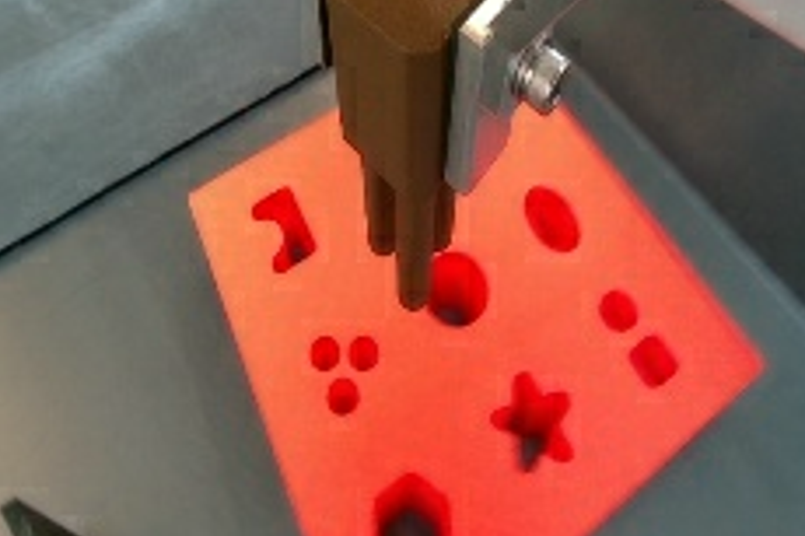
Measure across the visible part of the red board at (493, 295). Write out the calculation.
Actual size ≈ 22.7 cm
Edges: (276, 461), (627, 194)
Size in pixels = √((627 - 276)² + (461 - 194)²) = 441 px
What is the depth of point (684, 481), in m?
0.297
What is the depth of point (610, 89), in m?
0.421
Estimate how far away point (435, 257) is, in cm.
30.8
